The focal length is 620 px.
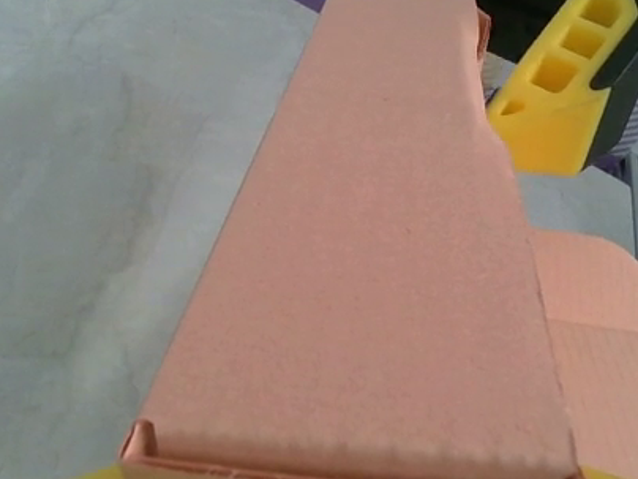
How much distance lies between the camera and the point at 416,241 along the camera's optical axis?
0.07m

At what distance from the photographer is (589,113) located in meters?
0.17

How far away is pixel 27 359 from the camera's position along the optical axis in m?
0.31

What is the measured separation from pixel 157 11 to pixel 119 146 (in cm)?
18.1

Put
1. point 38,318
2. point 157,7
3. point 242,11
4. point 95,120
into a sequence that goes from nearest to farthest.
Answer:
point 38,318
point 95,120
point 157,7
point 242,11

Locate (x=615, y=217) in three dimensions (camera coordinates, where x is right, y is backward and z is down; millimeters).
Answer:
(293, -601, -22)

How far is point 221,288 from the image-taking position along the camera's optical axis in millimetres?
67

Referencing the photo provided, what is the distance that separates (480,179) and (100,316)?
297 millimetres

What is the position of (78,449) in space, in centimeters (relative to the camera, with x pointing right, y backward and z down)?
(-11.3, -29.3, 9.9)

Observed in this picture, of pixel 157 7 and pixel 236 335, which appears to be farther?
pixel 157 7

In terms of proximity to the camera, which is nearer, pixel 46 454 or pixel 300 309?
pixel 300 309

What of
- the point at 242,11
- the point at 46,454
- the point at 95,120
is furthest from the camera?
the point at 242,11

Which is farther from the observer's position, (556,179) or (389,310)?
(556,179)

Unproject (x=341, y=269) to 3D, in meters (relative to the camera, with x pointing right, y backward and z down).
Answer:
(0.003, -0.069, 0.003)

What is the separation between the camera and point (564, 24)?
17.1 centimetres

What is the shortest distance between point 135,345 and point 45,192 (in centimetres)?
11.8

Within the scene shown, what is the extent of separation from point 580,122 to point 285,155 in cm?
11.2

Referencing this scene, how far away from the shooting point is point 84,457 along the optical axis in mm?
292

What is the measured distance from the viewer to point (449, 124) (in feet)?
0.32

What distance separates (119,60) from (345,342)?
47.7cm

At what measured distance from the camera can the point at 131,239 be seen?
381 millimetres

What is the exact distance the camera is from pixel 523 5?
0.725 feet

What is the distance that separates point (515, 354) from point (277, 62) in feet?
1.75
